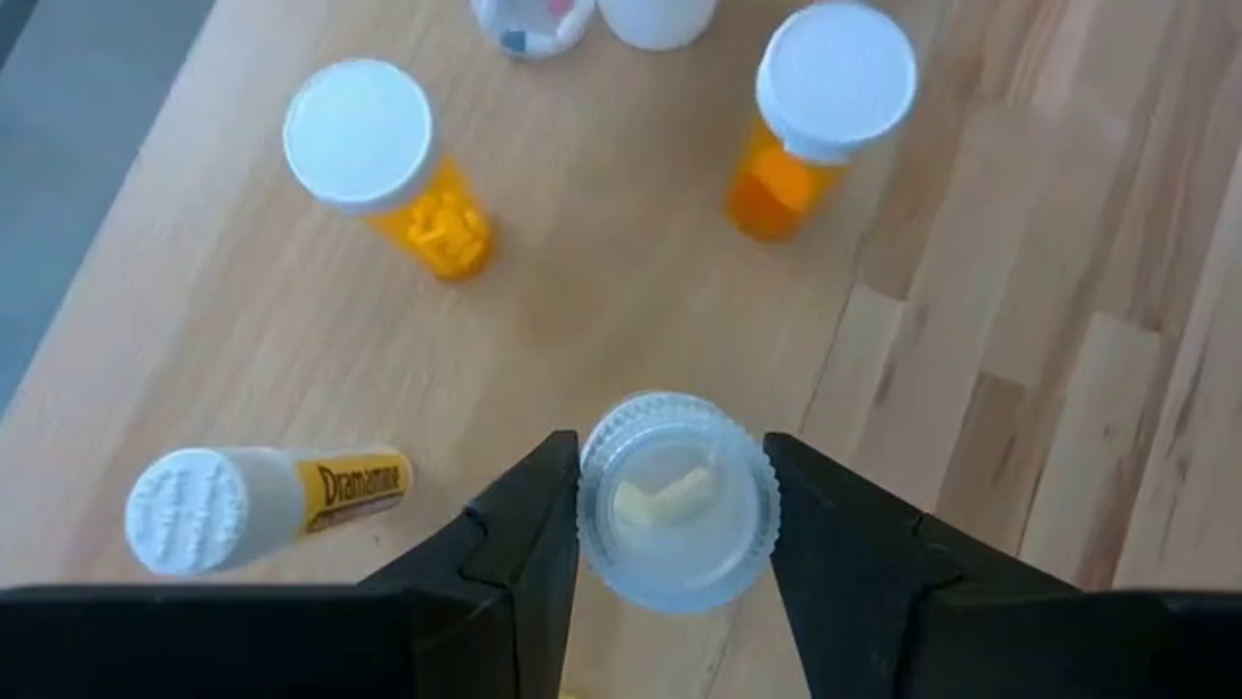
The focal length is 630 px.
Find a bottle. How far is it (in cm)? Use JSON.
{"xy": [373, 166], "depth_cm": 10.9}
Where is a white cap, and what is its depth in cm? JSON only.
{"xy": [359, 119], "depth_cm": 10.9}
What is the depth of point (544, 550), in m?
0.07
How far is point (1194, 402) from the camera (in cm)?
30.3
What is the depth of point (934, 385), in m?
0.31
